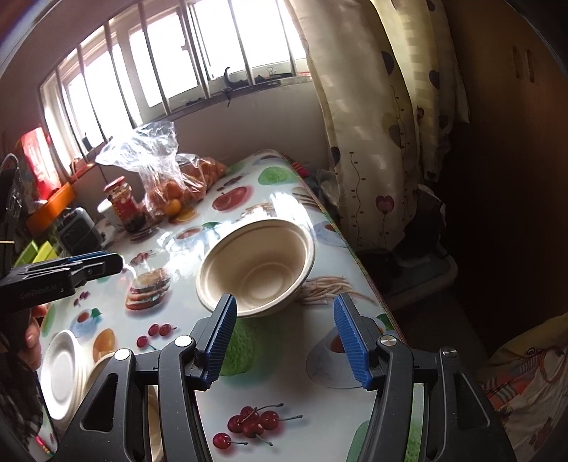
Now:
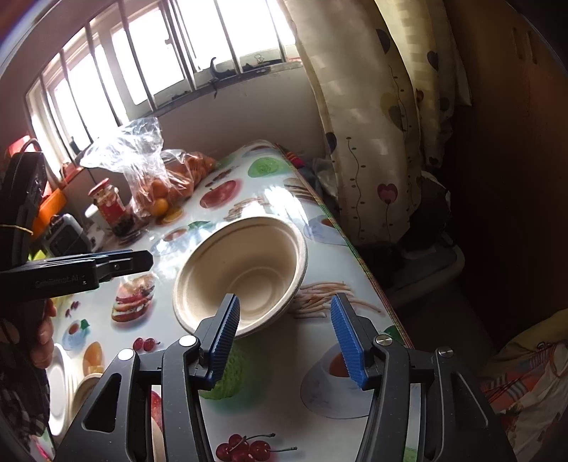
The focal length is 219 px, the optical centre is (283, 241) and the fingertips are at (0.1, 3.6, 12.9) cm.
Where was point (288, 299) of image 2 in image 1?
[294, 289]
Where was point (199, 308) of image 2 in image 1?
[218, 295]
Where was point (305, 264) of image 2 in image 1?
[312, 260]
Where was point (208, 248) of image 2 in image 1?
[227, 244]
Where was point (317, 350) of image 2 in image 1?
[321, 331]
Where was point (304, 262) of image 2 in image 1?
[312, 258]
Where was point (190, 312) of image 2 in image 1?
[211, 297]
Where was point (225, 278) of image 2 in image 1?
[241, 271]
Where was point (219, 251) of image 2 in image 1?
[236, 247]
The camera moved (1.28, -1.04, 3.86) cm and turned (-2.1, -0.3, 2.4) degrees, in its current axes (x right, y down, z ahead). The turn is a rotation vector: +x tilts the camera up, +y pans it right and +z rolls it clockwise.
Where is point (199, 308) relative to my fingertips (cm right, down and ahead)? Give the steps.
Match in image 1: (218, 295)
Lens distortion: too large to triangulate
Estimated depth: about 18.8 cm
Right of the camera: about -7.9 cm
Down from the camera: about 6.3 cm
Offset = (right, down, depth) - fingertips = (-7.9, 6.3, 18.8) - (0.1, 3.6, 12.9) = (-8.0, 2.7, 5.9) cm
Between the fingers? no
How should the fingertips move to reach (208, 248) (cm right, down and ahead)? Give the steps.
Match in image 1: (227, 244)
Lens distortion: too large to triangulate
Estimated depth: about 22.6 cm
Right of the camera: about -8.0 cm
Down from the camera: about 0.8 cm
Offset = (right, down, depth) - fingertips = (-8.0, 0.8, 22.6) - (0.1, 3.6, 12.9) = (-8.1, -2.8, 9.7) cm
Between the fingers? no
